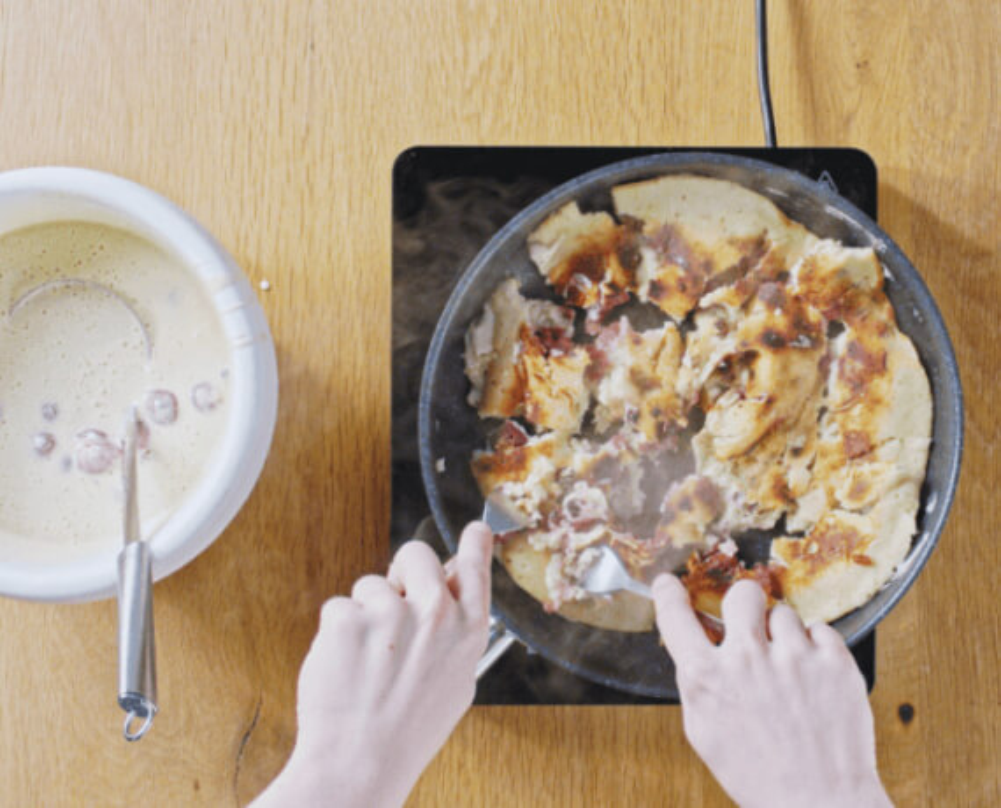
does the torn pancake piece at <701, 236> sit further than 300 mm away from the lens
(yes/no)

yes

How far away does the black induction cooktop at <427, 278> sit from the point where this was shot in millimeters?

Along the camera's viewing axis, the black induction cooktop at <427, 278> is 814 mm out.

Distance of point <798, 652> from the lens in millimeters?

Point <798, 652> is at a depth of 728 mm.

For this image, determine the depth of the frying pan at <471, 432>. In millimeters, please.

The frying pan at <471, 432> appears at a camera distance of 789 mm.

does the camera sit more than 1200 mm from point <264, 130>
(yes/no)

no

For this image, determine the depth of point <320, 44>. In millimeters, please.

The estimated depth of point <320, 44> from the camera is 827 mm.

